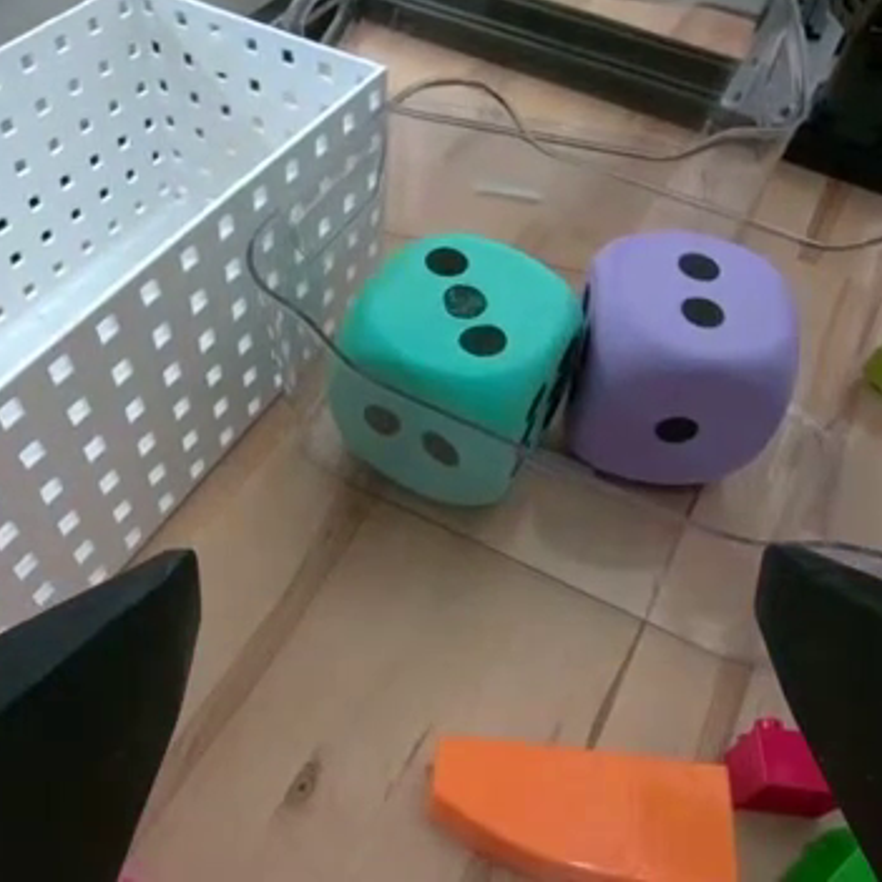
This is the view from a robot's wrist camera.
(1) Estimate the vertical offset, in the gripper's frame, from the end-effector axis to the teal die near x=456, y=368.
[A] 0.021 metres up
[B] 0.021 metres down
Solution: B
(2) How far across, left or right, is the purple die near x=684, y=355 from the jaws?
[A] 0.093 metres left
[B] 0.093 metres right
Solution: B
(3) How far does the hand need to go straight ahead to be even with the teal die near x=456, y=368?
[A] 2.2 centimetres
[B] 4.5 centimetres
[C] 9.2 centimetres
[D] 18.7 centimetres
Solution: D
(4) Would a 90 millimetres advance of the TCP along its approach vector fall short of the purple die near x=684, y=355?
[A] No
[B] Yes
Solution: B
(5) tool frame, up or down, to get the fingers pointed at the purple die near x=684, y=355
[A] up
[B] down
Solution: B
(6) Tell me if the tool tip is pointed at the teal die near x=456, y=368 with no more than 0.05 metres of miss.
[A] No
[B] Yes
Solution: B
